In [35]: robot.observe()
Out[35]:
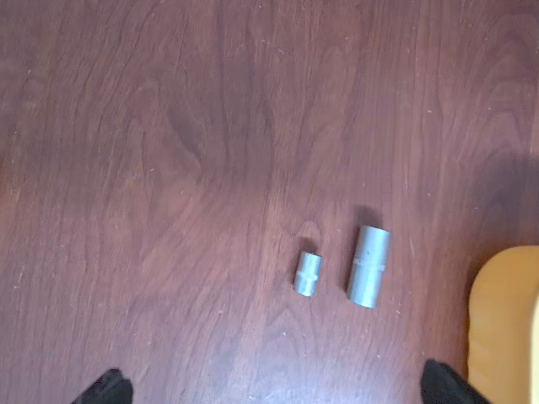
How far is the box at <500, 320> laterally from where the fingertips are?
0.127 metres right, more or less.
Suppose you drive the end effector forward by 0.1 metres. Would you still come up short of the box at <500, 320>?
No
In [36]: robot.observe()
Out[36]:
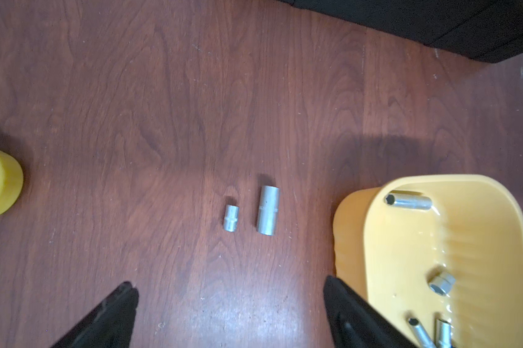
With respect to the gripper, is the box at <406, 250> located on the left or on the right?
Going by the photo, right.
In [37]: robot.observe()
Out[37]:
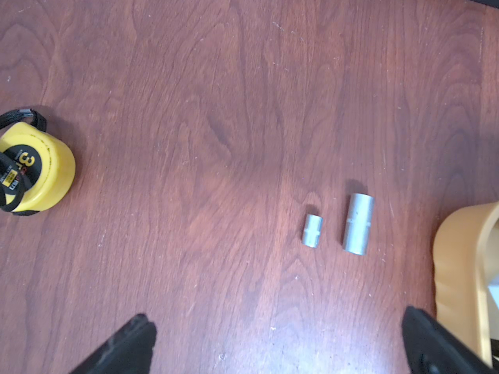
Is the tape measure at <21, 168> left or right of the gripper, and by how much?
It's 0.187 metres left.
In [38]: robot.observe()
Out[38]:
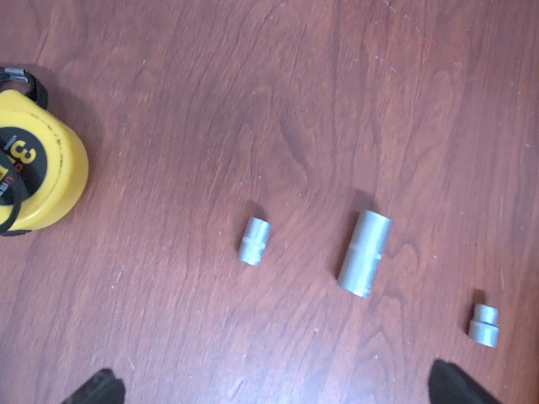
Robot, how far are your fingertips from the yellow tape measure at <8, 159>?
I'd put it at 0.145 metres.
